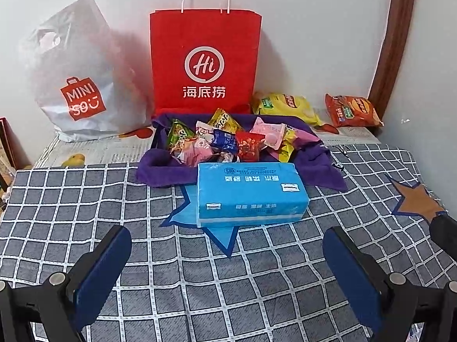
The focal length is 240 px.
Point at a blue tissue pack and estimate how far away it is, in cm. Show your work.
Location: (250, 194)
Edge pixels: (197, 195), (307, 194)
Size in the image = √((307 − 197)² + (195 − 194)²) = 110 px
Physical size ≈ 15.5 cm
Depth = focal length × physical size ÷ size in the image = 240 × 15.5 ÷ 110 = 33.8 cm
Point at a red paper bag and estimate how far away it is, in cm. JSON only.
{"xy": [205, 61], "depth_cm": 48.2}
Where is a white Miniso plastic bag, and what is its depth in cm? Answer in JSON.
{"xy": [79, 80], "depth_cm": 40.6}
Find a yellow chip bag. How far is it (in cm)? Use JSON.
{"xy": [286, 106], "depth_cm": 60.3}
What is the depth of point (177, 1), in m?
0.47
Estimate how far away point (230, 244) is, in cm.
32.2
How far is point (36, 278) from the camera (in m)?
0.22
